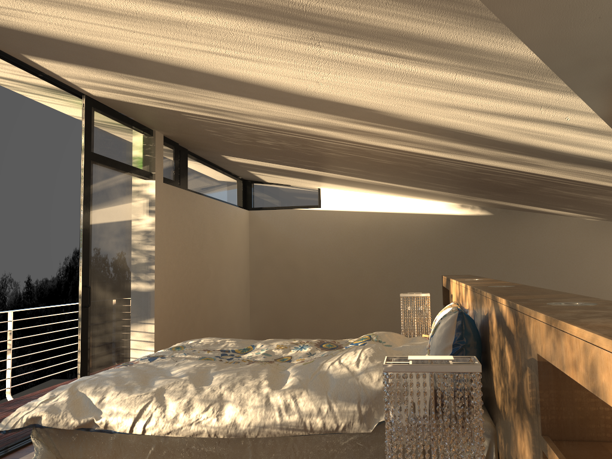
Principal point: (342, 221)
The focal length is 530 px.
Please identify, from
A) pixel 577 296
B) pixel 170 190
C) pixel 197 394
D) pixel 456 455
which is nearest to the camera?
pixel 456 455

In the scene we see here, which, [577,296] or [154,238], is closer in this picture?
[577,296]

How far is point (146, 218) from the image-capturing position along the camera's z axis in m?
5.03

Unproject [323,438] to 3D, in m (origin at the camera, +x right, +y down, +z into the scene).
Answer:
(-0.08, 0.89, 2.17)

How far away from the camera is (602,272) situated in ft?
24.1

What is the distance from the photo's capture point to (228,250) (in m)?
7.14

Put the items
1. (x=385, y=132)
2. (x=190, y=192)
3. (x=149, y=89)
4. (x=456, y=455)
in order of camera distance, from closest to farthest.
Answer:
(x=456, y=455) → (x=149, y=89) → (x=385, y=132) → (x=190, y=192)

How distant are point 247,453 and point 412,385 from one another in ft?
3.96

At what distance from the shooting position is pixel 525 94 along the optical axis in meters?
2.82

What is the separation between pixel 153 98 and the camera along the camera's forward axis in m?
3.97

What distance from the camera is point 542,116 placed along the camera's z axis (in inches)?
124

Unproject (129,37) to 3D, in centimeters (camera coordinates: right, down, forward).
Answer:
(-111, -96, 277)

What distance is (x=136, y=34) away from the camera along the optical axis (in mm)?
2704

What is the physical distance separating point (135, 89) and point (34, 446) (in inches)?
95.7

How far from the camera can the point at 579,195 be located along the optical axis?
5674 millimetres

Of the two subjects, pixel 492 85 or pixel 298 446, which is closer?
pixel 298 446

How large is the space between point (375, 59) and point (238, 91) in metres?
1.22

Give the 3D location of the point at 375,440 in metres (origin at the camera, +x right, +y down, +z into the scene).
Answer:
(0.13, 0.89, 2.14)

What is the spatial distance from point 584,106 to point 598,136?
0.62m

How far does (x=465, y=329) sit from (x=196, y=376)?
1.27 m

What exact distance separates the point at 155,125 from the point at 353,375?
3606 mm

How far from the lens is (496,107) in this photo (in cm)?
311
